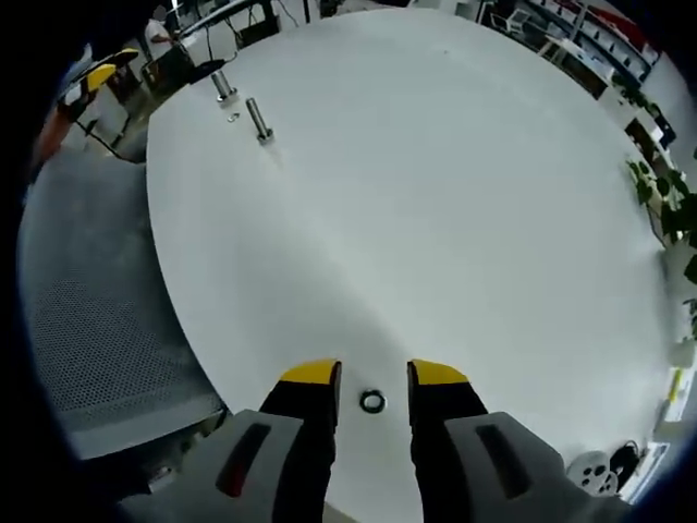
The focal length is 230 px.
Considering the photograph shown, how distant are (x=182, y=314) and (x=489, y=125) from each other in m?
0.410

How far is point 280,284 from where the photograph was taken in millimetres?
175

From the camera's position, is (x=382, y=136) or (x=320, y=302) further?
(x=382, y=136)

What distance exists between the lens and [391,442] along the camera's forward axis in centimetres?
13.6

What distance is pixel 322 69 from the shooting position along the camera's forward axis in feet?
0.903

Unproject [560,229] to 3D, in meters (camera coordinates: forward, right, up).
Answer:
(0.185, 0.217, 0.035)

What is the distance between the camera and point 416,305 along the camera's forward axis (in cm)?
16.8

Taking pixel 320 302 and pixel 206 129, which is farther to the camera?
pixel 206 129

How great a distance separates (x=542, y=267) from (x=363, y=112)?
0.257 meters

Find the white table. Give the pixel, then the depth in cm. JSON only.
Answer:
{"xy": [457, 196], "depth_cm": 19.5}

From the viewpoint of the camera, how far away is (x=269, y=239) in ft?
0.611

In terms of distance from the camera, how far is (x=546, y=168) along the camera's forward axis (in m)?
0.210

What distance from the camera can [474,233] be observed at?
7.26 inches

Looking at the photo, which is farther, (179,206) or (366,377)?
(179,206)

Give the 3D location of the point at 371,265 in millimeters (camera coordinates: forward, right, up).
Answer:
(178, 6, -3)

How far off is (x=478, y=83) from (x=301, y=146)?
318 mm

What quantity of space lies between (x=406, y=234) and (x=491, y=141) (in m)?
0.174

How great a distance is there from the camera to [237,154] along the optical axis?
22.0 centimetres
